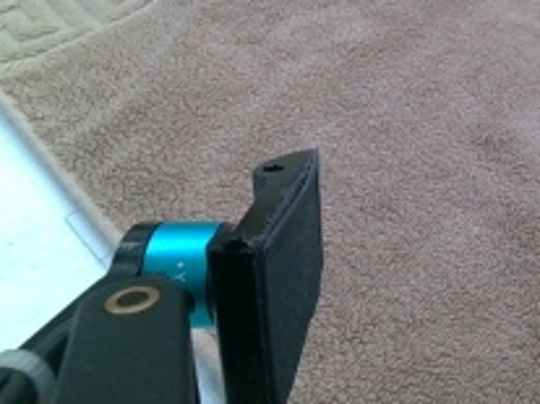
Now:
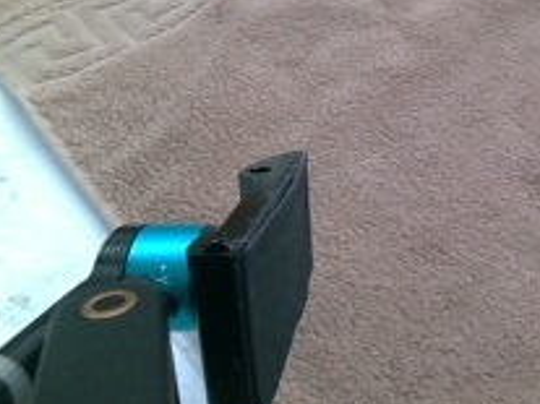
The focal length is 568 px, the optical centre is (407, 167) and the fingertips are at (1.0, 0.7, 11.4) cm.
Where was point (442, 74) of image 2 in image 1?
[398, 48]
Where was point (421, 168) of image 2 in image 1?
[374, 134]
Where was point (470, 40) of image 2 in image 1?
[427, 16]
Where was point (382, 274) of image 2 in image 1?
[332, 232]
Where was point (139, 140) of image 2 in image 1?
[101, 114]
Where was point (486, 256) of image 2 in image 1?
[434, 214]
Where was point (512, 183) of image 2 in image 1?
[462, 146]
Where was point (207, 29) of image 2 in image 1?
[170, 11]
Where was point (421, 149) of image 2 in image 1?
[374, 117]
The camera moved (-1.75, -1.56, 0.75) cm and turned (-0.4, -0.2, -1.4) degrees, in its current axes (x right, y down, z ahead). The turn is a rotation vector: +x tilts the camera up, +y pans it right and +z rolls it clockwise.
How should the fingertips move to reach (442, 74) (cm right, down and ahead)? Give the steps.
Same point in image 1: (398, 48)
Lens distortion: small
With the camera's turn undone = (398, 48) rotated by (0.4, 0.2, 1.4) degrees = (403, 44)
Parallax in x = 403 − 442 = -39 px
Pixels from centre = 403 − 407 = -4 px
Depth = (focal length × move right − pixels from centre × move ahead) ÷ parallax = (568 × (-1.75) − (-4) × 0.75) ÷ (-39) = (-994 − (-3)) ÷ (-39) = -991 ÷ (-39) = 25.4 cm
Right of the camera = (x − centre x) × depth ÷ focal length = (442 − 407) × 25.4 ÷ 568 = 1.6 cm
Down from the camera = (y − centre y) × depth ÷ focal length = (74 − 167) × 25.4 ÷ 568 = -4.2 cm
From the fingertips = (right, down, depth) − fingertips = (1.6, -4.2, 25.4) − (1.0, 0.7, 11.4) = (0.6, -4.9, 14.0) cm
Would closing now pinch that exact spot? no
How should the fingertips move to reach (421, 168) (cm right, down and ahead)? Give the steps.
Same point in image 1: (374, 134)
Lens distortion: small
With the camera's turn undone = (374, 134) rotated by (0.4, 0.2, 1.4) degrees = (377, 129)
Parallax in x = 377 − 421 = -44 px
Pixels from centre = 377 − 407 = -30 px
Depth = (focal length × move right − pixels from centre × move ahead) ÷ parallax = (568 × (-1.75) − (-30) × 0.75) ÷ (-44) = (-994 − (-22.5)) ÷ (-44) = -971.5 ÷ (-44) = 22.1 cm
Right of the camera = (x − centre x) × depth ÷ focal length = (421 − 407) × 22.1 ÷ 568 = 0.5 cm
Down from the camera = (y − centre y) × depth ÷ focal length = (168 − 167) × 22.1 ÷ 568 = 0.0 cm
From the fingertips = (right, down, depth) − fingertips = (0.5, 0.0, 22.1) − (1.0, 0.7, 11.4) = (-0.5, -0.7, 10.7) cm
Would closing now pinch that exact spot? no
